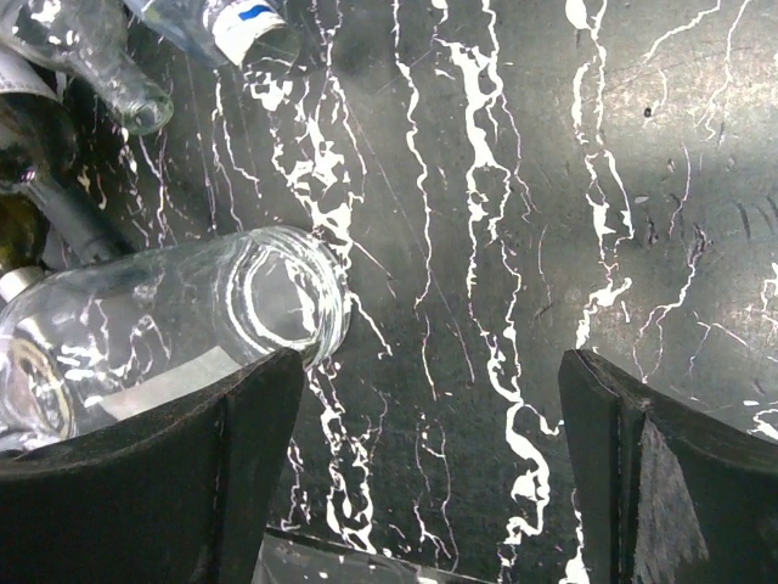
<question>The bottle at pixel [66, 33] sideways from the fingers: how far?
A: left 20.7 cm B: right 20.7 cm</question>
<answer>A</answer>
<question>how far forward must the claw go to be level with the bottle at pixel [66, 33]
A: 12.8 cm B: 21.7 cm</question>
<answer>B</answer>
